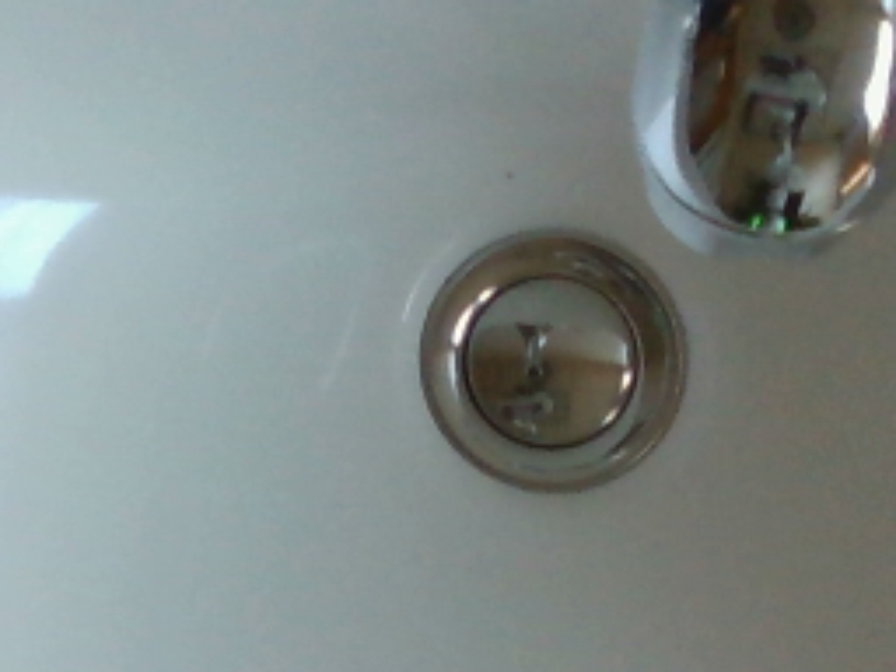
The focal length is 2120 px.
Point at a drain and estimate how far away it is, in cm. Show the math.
Pixel: (554, 341)
Opposite edges: (421, 362), (684, 362)
Span in pixels = 684 - 421 = 263 px
Real span ≈ 5.6 cm
Distance from the camera = focal length × real span / span in pixels = 2120 × 5.6 / 263 = 45.1 cm
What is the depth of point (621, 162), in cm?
44.8
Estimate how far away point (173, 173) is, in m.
0.416
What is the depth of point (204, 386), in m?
0.434
